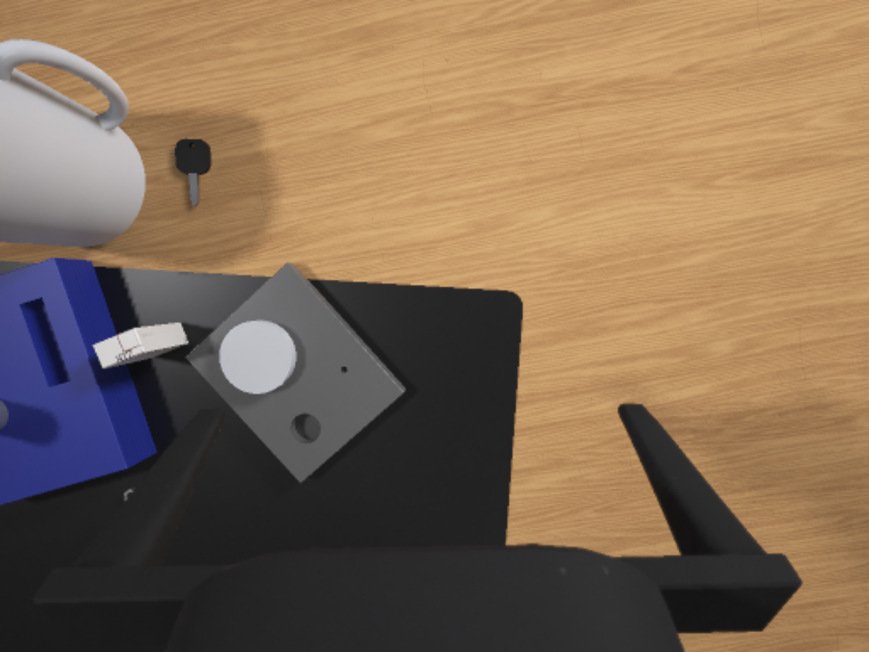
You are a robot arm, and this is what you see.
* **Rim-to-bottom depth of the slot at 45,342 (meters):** 0.01 m
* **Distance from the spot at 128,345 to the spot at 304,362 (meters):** 0.10 m
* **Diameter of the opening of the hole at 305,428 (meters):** 0.02 m
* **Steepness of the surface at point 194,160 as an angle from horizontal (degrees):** 0°
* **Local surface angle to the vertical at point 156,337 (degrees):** 0°
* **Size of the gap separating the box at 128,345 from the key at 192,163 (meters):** 0.08 m
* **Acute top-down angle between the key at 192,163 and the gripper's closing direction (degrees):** 89°
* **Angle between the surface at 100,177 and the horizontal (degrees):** 88°
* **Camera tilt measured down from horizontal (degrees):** 85°
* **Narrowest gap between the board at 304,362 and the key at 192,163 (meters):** 0.07 m
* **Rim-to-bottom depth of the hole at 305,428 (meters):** 0.01 m
